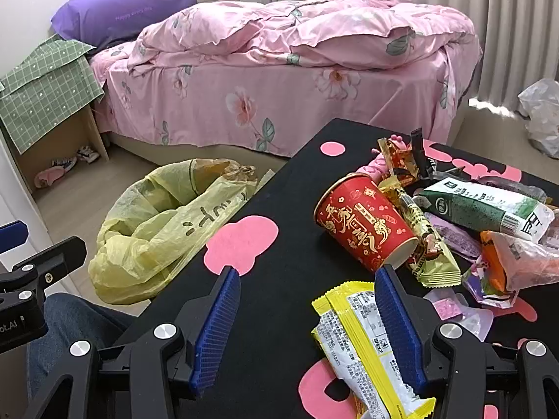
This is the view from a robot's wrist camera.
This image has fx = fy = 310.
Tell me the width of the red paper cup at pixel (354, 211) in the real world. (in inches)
2.3 inches
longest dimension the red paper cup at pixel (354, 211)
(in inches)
3.8 inches
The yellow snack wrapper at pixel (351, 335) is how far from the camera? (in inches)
7.8 inches
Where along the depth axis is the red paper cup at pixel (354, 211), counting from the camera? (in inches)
10.5 inches
